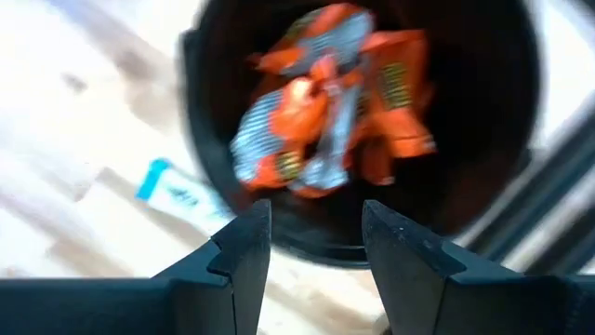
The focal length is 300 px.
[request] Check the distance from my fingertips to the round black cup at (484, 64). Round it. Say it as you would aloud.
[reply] eleven centimetres
